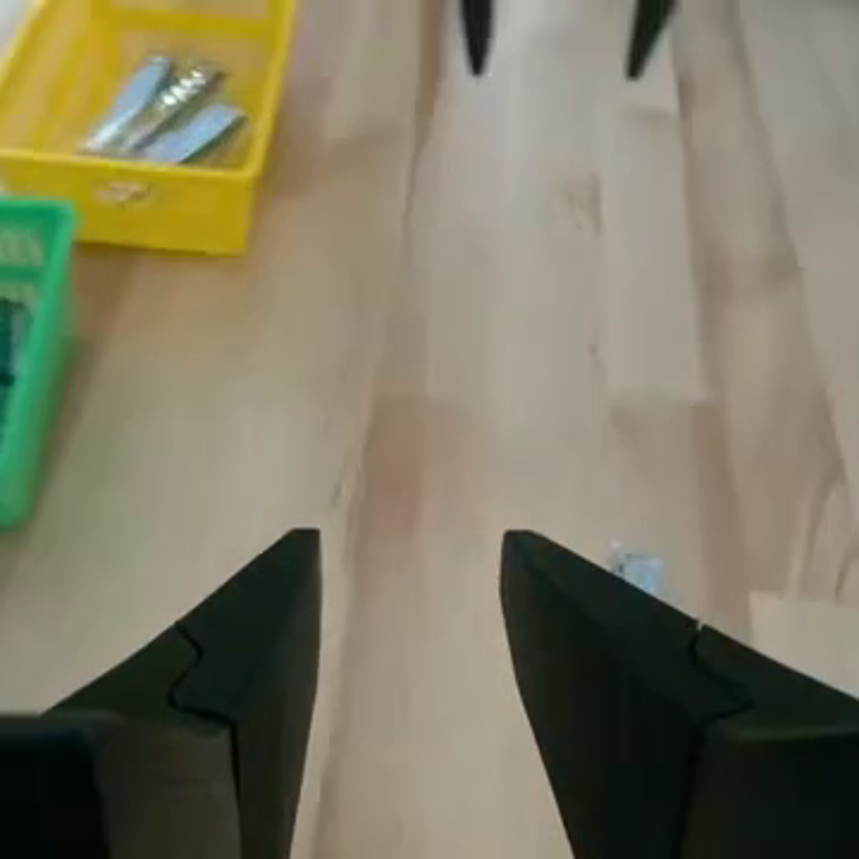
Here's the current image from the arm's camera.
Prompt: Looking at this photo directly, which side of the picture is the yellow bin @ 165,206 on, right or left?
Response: left

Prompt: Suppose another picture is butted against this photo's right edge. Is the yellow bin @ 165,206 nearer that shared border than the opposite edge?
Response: no

